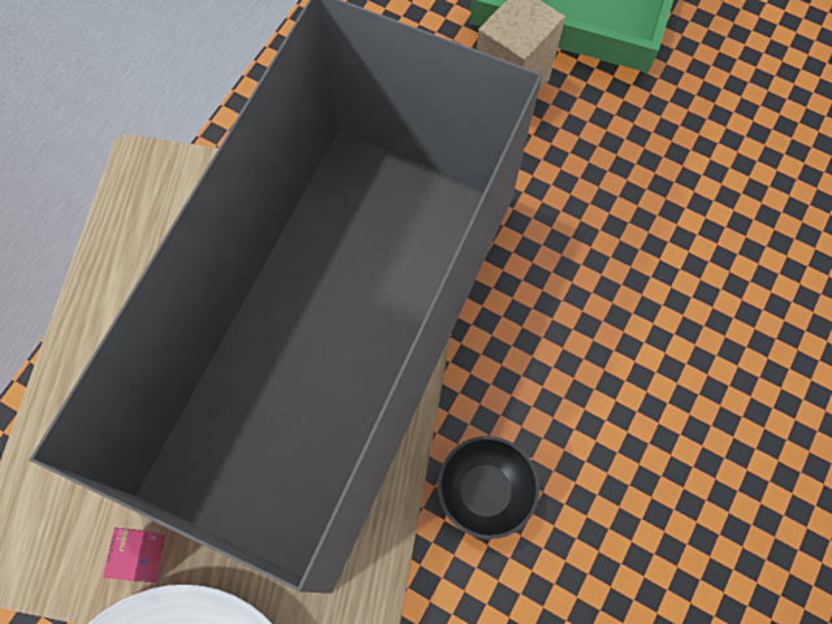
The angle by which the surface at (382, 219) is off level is 0 deg.
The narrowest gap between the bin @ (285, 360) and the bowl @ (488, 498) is 4.1 cm.
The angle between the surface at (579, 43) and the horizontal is 90 deg.
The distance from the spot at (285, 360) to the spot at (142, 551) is 19.8 cm.
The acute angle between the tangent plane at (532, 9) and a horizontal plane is 0 deg.
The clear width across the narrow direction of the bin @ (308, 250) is 18.5 cm.
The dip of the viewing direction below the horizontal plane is 70 deg.
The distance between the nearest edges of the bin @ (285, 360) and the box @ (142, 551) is 1.6 cm.
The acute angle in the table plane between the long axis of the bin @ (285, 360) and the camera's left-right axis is 66 deg.
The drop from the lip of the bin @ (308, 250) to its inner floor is 19.4 cm.
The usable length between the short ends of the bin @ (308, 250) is 39.2 cm.
